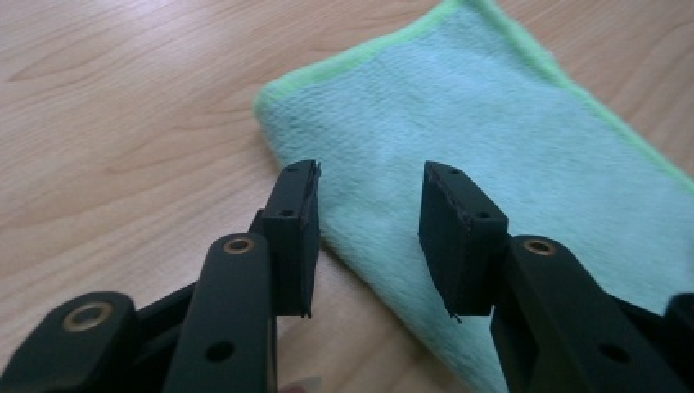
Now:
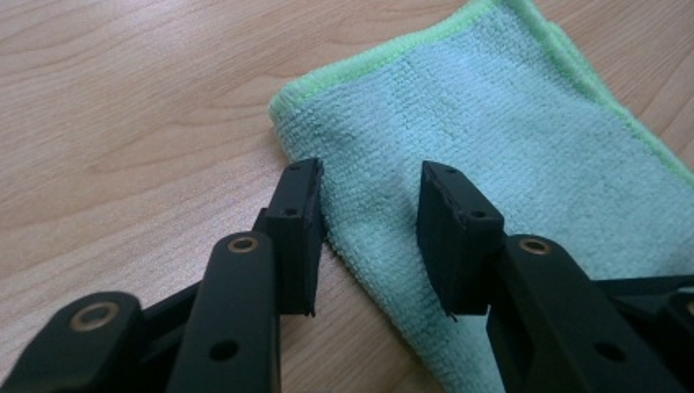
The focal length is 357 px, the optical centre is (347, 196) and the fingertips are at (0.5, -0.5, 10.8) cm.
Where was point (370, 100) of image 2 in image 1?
[343, 96]
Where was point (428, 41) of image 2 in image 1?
[397, 42]
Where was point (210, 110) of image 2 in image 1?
[207, 116]
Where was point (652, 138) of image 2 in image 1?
[621, 123]
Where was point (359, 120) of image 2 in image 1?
[330, 114]
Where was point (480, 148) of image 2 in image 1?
[446, 135]
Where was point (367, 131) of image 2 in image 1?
[338, 124]
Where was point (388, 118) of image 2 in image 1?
[361, 111]
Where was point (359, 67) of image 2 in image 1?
[332, 68]
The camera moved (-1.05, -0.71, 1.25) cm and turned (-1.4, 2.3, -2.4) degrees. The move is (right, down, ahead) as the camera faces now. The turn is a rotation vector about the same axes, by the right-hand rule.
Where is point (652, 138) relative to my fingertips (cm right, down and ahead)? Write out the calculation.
In image 1: (621, 123)
Lens distortion: small
Corrected for the turn = (621, 123) rotated by (1.4, -2.3, 2.4) degrees = (603, 127)
Shift in x = 603 - 652 = -49 px
Pixels from centre = 603 - 347 = 256 px
Depth = (focal length · move right - pixels from centre · move ahead) / shift = (357 · (-1.05) - 256 · 1.25) / (-49) = (-374.85 - 320) / (-49) = -694.85 / (-49) = 14.2 cm
Right of the camera ≈ 12.3 cm
Down from the camera ≈ -2.4 cm
From the fingertips = (right, down, depth) - fingertips = (12.3, -2.4, 14.2) - (0.5, -0.5, 10.8) = (11.8, -1.9, 3.4) cm
Between the fingers? no
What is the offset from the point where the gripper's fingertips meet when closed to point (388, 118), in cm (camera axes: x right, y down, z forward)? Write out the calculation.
In image 1: (361, 111)
Lens distortion: small
Corrected for the turn = (361, 111) rotated by (1.4, -2.3, 2.4) degrees = (350, 102)
Shift in x = 350 - 388 = -38 px
Pixels from centre = 350 - 347 = 3 px
Depth = (focal length · move right - pixels from centre · move ahead) / shift = (357 · (-1.05) - 3 · 1.25) / (-38) = (-374.85 - 3.75) / (-38) = -378.6 / (-38) = 10.0 cm
Right of the camera = (x - centre x) · depth / focal length = (388 - 347) · 10.0 / 357 = 1.1 cm
Down from the camera = (y - centre y) · depth / focal length = (118 - 196) · 10.0 / 357 = -2.2 cm
From the fingertips = (right, down, depth) - fingertips = (1.1, -2.2, 10.0) - (0.5, -0.5, 10.8) = (0.6, -1.7, -0.8) cm
Between the fingers? no
